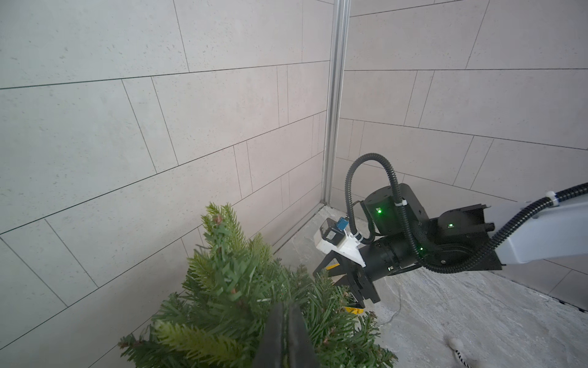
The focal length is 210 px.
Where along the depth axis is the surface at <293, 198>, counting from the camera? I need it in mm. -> 671 mm.
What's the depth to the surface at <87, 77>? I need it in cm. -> It's 25.0 cm away.
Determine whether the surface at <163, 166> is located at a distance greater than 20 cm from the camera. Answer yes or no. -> Yes
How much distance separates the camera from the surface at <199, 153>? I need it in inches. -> Approximately 15.2 in.
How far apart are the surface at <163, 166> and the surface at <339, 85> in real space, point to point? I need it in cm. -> I'd say 54.9 cm.
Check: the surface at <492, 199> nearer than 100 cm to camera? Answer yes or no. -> Yes
